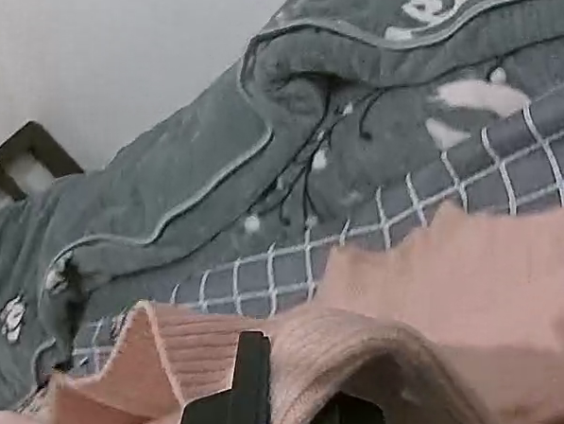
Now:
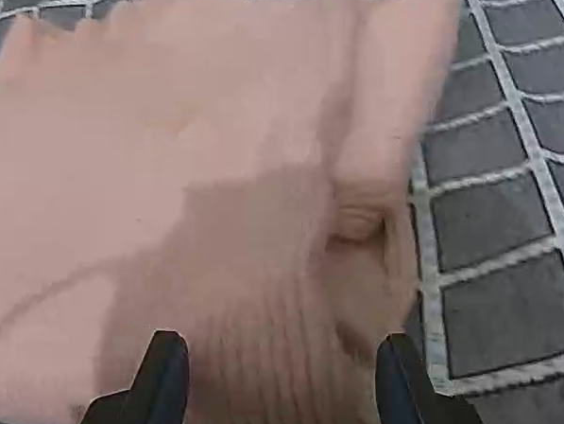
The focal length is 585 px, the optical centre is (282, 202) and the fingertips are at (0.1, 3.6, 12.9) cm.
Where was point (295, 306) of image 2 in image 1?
out of view
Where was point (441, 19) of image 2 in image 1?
out of view
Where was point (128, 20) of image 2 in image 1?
[427, 244]
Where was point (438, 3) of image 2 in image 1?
out of view
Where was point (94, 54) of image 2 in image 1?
[407, 274]
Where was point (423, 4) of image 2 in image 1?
out of view
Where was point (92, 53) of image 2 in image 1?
[405, 274]
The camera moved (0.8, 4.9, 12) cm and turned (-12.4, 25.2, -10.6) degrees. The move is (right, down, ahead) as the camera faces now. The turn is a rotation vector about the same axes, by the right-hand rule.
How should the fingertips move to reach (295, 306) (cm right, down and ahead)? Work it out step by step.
Same point in image 1: out of view, so can't triangulate
Depth by eye ≈ 12.8 cm
Right of the camera = (x − centre x) × depth / focal length = (295 − 282) × 12.8 / 585 = 0.3 cm
Down from the camera = (y − centre y) × depth / focal length = (306 − 202) × 12.8 / 585 = 2.3 cm
From the fingertips = (right, down, depth) − fingertips = (0.3, 2.3, 12.8) − (0.1, 3.6, 12.9) = (0.2, -1.3, -0.1) cm
If I closed now, would that point be between the fingertips? maybe
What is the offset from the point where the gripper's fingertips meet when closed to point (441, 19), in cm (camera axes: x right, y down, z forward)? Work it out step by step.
Same point in image 1: out of view, so can't triangulate
Depth by eye ≈ 23.0 cm
Right of the camera ≈ 6.6 cm
Down from the camera ≈ -7.6 cm
From the fingertips = (right, down, depth) − fingertips = (6.6, -7.6, 23.0) − (0.1, 3.6, 12.9) = (6.5, -11.2, 10.1) cm
If I closed now, would that point be between the fingertips? no
